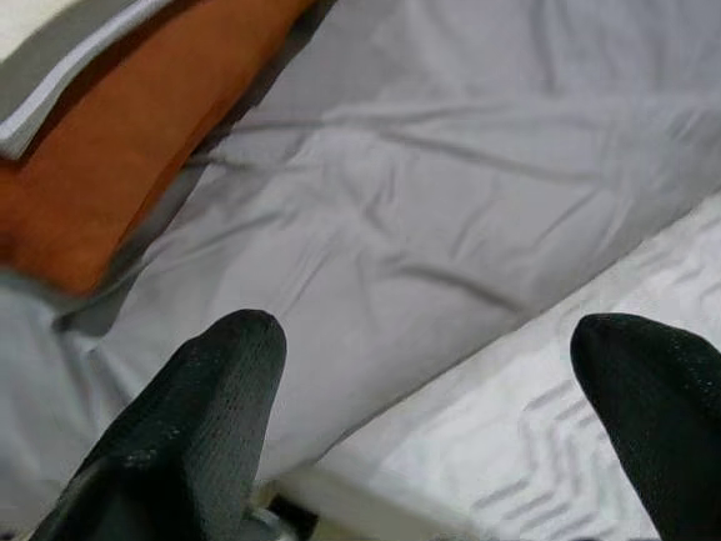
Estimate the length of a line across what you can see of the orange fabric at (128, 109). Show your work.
Physical size ≈ 6.7 cm
Endpoints: (82, 73), (188, 155)
Size in pixels = √((188 - 82)² + (155 - 73)²) = 134 px
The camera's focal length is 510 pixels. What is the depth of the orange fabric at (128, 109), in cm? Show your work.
Distance from the camera = focal length × physical size / size in pixels = 510 × 6.7 / 134 = 25.5 cm
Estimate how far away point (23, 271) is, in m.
0.217
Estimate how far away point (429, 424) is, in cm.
30.8
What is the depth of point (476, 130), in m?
0.330
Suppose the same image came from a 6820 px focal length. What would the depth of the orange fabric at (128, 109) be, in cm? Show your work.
Distance from the camera = focal length × physical size / size in pixels = 6820 × 6.7 / 134 = 341.0 cm
